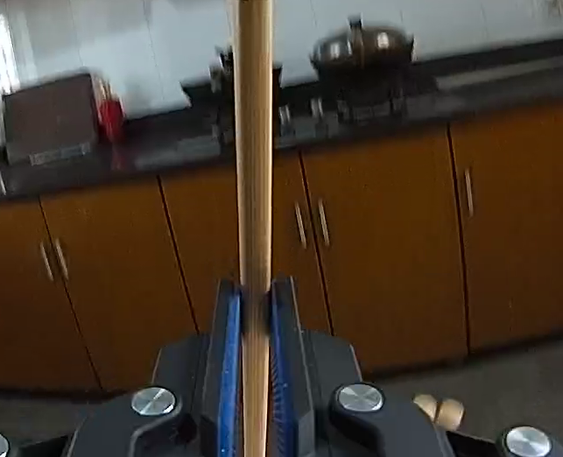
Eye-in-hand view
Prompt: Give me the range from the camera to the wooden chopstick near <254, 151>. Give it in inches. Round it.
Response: 4

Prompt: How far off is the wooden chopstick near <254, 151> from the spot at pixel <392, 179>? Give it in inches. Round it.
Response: 50

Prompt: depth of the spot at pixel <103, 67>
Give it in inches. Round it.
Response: 74

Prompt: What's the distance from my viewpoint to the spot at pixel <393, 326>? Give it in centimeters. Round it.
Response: 147

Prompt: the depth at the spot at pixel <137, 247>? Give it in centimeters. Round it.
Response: 147

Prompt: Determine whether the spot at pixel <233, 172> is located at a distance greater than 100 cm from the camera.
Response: yes

